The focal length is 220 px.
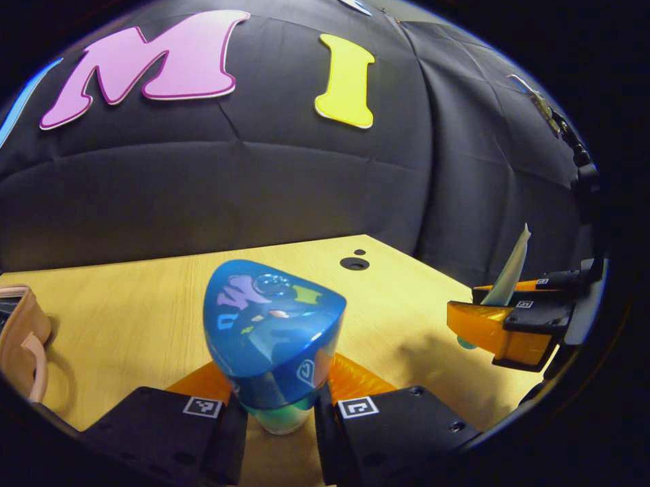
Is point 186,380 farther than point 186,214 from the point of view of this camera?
No

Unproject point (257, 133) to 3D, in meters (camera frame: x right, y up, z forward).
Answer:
(-0.103, 0.209, 0.308)

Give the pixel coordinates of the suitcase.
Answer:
[14,332]

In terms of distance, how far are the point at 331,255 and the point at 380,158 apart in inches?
11.00

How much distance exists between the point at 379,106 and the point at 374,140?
10.4cm

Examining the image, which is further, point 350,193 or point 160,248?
point 350,193

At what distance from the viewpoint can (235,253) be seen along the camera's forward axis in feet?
1.269

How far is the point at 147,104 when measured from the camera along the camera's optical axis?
17.9 cm

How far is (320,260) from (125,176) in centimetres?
38.2

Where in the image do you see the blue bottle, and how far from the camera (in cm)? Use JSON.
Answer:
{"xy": [273, 332], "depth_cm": 6.0}

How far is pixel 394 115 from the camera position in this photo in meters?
0.437

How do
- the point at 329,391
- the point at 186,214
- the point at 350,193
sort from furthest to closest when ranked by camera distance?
1. the point at 350,193
2. the point at 186,214
3. the point at 329,391

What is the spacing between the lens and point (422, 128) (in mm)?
507

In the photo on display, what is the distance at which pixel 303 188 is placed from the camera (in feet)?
1.309

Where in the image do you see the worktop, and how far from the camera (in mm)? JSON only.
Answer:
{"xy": [132, 318], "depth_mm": 180}

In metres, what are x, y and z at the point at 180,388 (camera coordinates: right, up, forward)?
(-0.065, -0.082, 0.066)

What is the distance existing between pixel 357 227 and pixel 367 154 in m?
0.198

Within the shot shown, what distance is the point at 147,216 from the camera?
0.883 ft

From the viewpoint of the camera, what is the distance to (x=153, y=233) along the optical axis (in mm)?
289

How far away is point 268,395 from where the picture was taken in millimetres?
58
